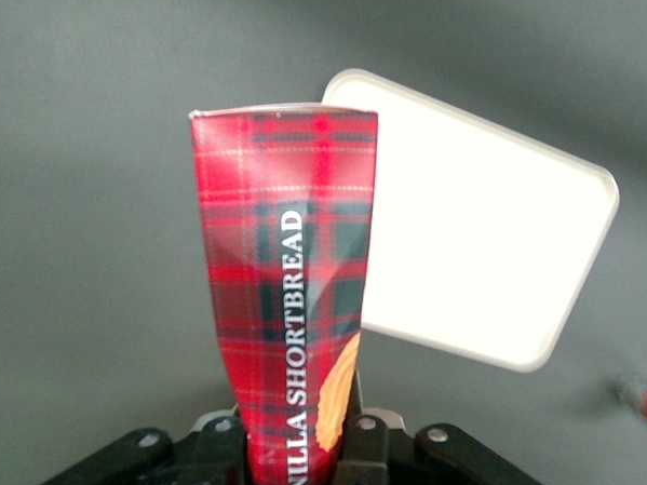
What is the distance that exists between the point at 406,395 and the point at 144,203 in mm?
384

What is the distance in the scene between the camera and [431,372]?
519 mm

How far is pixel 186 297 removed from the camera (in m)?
0.47

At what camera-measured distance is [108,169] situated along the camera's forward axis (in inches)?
17.26

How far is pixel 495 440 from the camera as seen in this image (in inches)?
21.55

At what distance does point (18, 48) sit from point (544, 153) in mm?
559

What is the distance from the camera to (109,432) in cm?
49.0

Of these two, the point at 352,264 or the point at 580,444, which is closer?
the point at 352,264

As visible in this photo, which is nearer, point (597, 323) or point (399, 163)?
point (399, 163)

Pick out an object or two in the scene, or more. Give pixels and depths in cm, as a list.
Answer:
- box (292,310): 8.8 cm

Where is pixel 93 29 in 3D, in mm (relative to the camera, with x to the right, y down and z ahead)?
(-223, -206, 414)

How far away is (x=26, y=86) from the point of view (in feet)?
1.37

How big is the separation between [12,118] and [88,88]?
0.260ft

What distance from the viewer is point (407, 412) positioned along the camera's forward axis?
1.725 ft

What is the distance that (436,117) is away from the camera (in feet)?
1.51

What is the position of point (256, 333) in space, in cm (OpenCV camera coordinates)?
(-1.5, 2.0, 9.1)

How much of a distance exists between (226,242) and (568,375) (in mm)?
595
